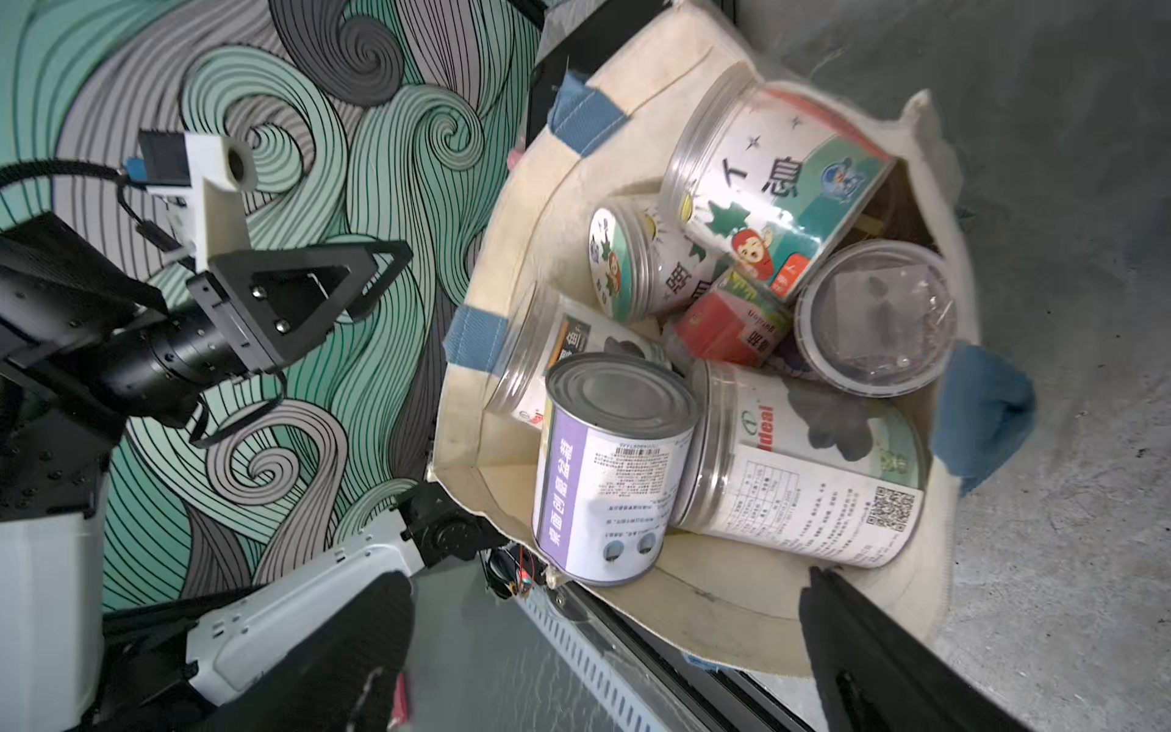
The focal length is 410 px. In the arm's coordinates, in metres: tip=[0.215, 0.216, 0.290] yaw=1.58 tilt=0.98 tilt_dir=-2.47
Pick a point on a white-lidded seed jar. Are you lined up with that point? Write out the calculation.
White-lidded seed jar: pixel (802, 476)
Spot straight below the gripper: (795, 537)
Error right in the image ≈ 0.010 m
Error up in the image ≈ 0.026 m
Image right, in the arm's axes = (cos(yaw), sin(yaw)) = (cos(1.58), sin(1.58)) = (-0.009, 1.000)
Image up, in the arm's axes = (-sin(yaw), cos(yaw)) = (-1.000, -0.009)
Move = error right · image right + error up · image up = 0.010 · (-0.009, 1.000) + 0.026 · (-1.000, -0.009) = (-0.026, 0.010) m
Target = tip + move = (0.215, 0.216) + (-0.026, 0.010) = (0.189, 0.226) m
Distance to move = √((-0.026)² + 0.010²) = 0.028 m
Lined up (within 0.02 m)? 0.028 ≥ 0.02, so no
